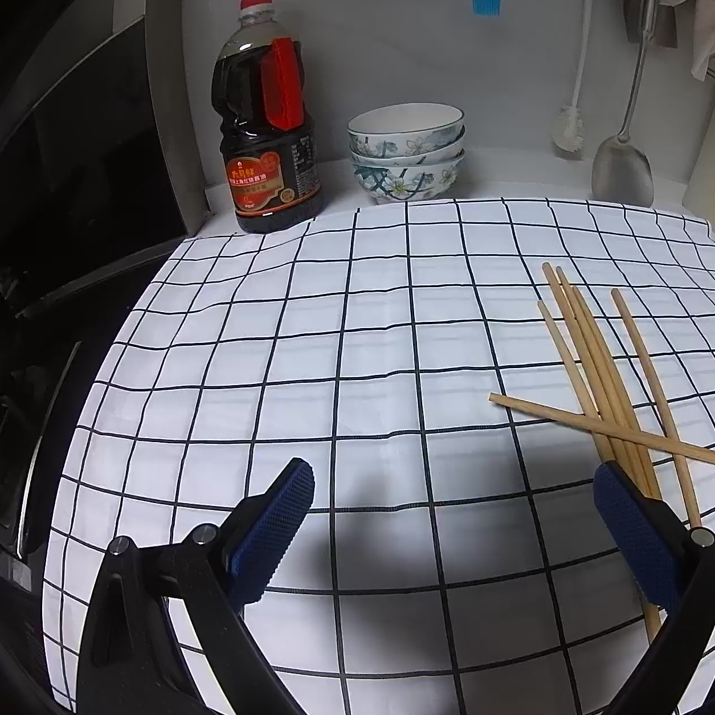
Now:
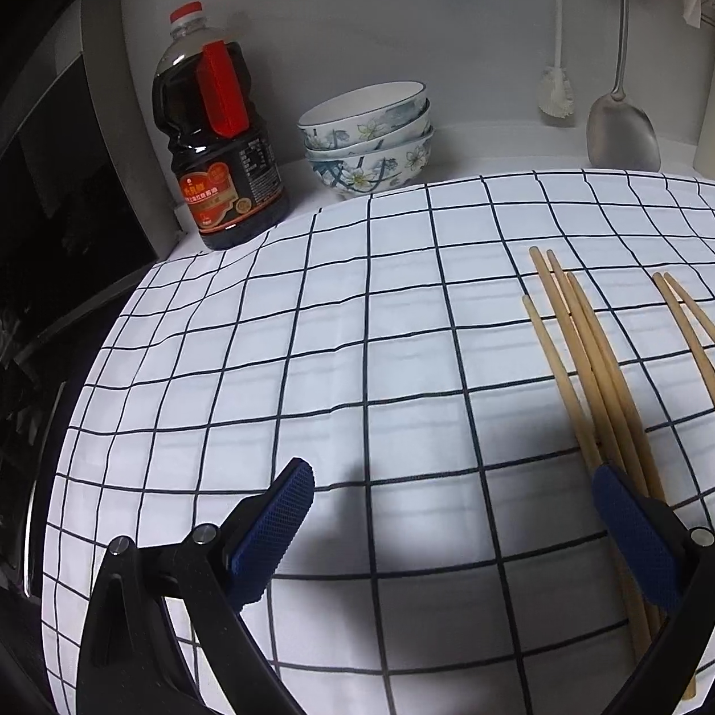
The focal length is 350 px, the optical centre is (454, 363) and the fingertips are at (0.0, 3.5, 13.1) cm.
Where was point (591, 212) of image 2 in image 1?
[592, 238]
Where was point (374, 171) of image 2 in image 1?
[413, 183]
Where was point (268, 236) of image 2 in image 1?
[310, 227]
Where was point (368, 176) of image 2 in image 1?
[407, 186]
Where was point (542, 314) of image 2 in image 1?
[553, 316]
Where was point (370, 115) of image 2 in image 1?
[419, 134]
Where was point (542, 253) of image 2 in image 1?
[553, 268]
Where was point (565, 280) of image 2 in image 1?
[571, 292]
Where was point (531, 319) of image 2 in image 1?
[544, 319]
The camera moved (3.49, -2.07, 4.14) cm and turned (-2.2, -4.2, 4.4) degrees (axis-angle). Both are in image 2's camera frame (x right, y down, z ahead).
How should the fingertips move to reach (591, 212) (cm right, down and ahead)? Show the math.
Match in image 1: (592, 238)
Lens distortion: noticeable, but triangulation still works here
Corrected for the turn = (592, 238) rotated by (2.2, 4.2, -4.4) degrees = (614, 207)
Parallax in x = 614 - 591 = 23 px
Pixels from centre = 614 - 454 = 160 px
Depth = (focal length * move right - pixels from centre * move ahead) / parallax = (350 * 3.49 - 160 * 4.14) / 23 = (1221.5 - 662.4) / 23 = 559.1 / 23 = 24.3 cm
Right of the camera ≈ 10.8 cm
Down from the camera ≈ -12.0 cm
From the fingertips = (right, down, depth) - fingertips = (10.8, -12.0, 24.3) - (0.0, 3.5, 13.1) = (10.8, -15.5, 11.2) cm
Is that point where the fingertips would close? no
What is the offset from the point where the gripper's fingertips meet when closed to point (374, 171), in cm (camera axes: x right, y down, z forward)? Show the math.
Match in image 1: (413, 183)
Lens distortion: too large to triangulate
Depth by eye ≈ 24.8 cm
Right of the camera ≈ -6.5 cm
Down from the camera ≈ -15.6 cm
From the fingertips = (right, down, depth) - fingertips = (-6.5, -15.6, 24.8) - (0.0, 3.5, 13.1) = (-6.5, -19.1, 11.7) cm
Is that point where the fingertips would close? no
